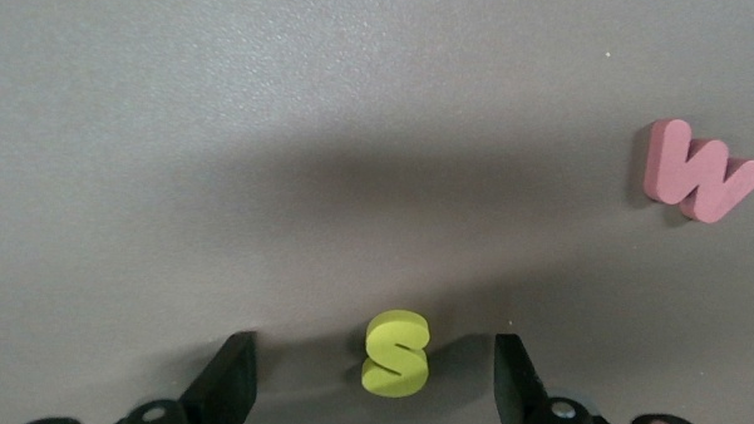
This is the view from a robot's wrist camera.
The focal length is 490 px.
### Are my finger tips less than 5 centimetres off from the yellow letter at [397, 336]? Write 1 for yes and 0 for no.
1

